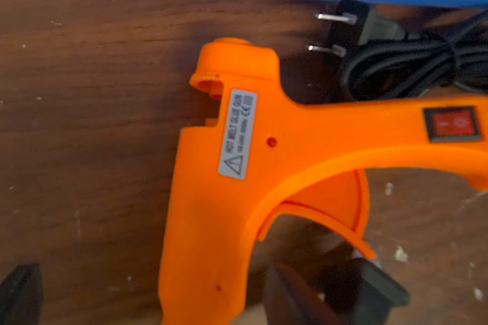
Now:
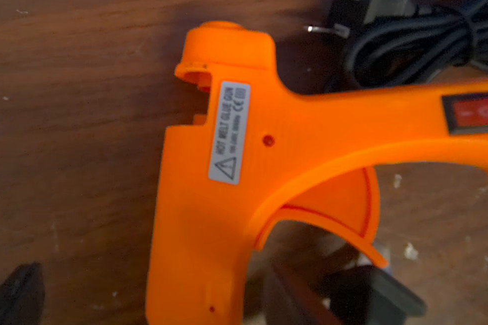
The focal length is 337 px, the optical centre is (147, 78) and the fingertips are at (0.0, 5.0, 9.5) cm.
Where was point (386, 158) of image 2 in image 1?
[375, 161]
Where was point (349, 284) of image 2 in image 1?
[342, 277]
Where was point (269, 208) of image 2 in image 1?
[271, 202]
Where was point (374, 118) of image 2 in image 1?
[364, 124]
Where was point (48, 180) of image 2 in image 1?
[73, 173]
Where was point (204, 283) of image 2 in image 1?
[212, 262]
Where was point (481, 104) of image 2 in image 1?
[456, 116]
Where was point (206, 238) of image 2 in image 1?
[214, 227]
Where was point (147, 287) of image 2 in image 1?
[159, 272]
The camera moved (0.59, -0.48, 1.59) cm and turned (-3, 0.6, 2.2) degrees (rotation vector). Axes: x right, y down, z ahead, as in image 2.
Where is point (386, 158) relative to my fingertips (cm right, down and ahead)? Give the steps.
Same point in image 1: (375, 161)
Lens distortion: small
With the camera's turn undone = (375, 161) rotated by (3, -0.6, -2.2) degrees = (370, 133)
Disparity in y = 133 - 158 = -25 px
Pixels from centre = 133 - 78 = 55 px
Depth = (focal length * move down - pixels from centre * move ahead) / disparity = (337 * (-0.48) - 55 * 1.59) / (-25) = (-161.76 - 87.45) / (-25) = -249.21 / (-25) = 10.0 cm
Right of the camera: about 7.1 cm
Down from the camera: about 2.2 cm
Offset = (right, down, depth) - fingertips = (7.1, 2.2, 10.0) - (0.0, 5.0, 9.5) = (7.1, -2.8, 0.5) cm
Between the fingers? no
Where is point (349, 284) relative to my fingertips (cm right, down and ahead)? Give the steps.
Same point in image 1: (342, 277)
Lens distortion: small
With the camera's turn undone = (342, 277) rotated by (3, -0.6, -2.2) degrees = (339, 246)
Disparity in y = 246 - 284 = -38 px
Pixels from centre = 246 - 78 = 168 px
Depth = (focal length * move down - pixels from centre * move ahead) / disparity = (337 * (-0.48) - 168 * 1.59) / (-38) = (-161.76 - 267.12) / (-38) = -428.88 / (-38) = 11.3 cm
Right of the camera: about 6.8 cm
Down from the camera: about 6.4 cm
Offset = (right, down, depth) - fingertips = (6.8, 6.4, 11.3) - (0.0, 5.0, 9.5) = (6.8, 1.4, 1.8) cm
Between the fingers? no
